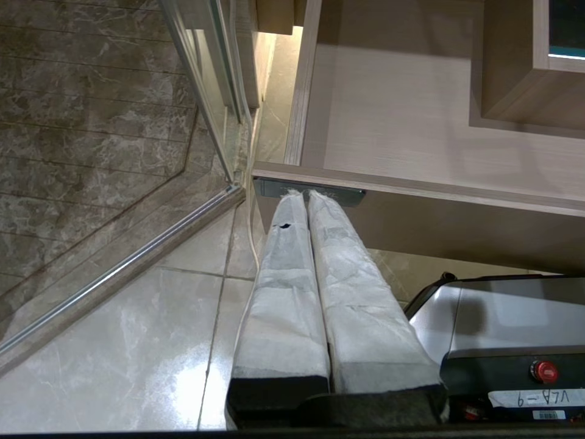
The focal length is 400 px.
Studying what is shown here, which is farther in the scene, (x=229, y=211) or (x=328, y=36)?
(x=229, y=211)

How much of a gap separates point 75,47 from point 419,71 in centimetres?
71.5

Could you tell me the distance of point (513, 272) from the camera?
0.53 meters

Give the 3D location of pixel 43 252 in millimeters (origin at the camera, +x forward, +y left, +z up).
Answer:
(703, 459, -61)

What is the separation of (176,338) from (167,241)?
0.571ft

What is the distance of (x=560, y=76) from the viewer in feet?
1.41

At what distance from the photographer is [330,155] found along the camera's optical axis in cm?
52.0

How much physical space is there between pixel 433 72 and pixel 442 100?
0.04 m

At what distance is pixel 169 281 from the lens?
710 millimetres

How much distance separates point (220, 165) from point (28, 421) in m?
0.56

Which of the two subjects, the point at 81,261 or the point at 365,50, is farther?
the point at 81,261

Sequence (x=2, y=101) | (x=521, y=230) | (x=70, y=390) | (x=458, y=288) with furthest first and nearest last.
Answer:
(x=2, y=101) > (x=70, y=390) > (x=458, y=288) > (x=521, y=230)

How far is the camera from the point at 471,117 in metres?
0.53

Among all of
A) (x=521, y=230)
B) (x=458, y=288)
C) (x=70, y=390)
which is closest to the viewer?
(x=521, y=230)

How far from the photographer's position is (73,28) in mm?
839

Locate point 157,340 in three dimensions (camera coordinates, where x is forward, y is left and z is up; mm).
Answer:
(682, 238, -212)

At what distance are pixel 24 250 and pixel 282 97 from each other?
1.877 feet

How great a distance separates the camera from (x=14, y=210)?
0.72 m

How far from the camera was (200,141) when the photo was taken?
779mm

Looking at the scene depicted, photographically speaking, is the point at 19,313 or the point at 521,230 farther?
the point at 19,313

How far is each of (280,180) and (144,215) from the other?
510 mm

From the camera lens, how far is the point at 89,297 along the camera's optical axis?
0.70m

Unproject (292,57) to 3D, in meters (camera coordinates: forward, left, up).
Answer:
(0.822, 0.003, 0.335)
